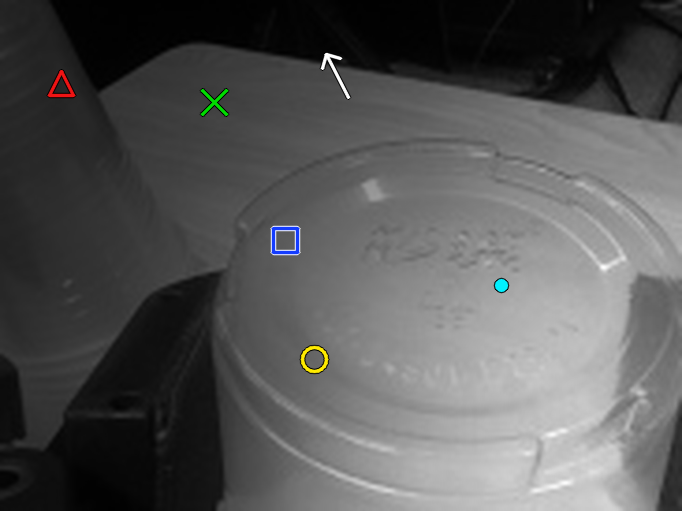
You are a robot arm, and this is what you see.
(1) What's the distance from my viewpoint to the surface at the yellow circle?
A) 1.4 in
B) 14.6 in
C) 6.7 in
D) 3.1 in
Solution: D
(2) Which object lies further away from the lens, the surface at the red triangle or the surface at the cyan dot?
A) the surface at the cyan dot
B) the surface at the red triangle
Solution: B
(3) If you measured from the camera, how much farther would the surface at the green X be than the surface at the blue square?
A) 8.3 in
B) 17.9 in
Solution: B
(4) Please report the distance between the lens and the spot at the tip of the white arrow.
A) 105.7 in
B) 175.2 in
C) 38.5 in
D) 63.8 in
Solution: D
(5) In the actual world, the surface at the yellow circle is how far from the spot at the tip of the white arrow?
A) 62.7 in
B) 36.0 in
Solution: A
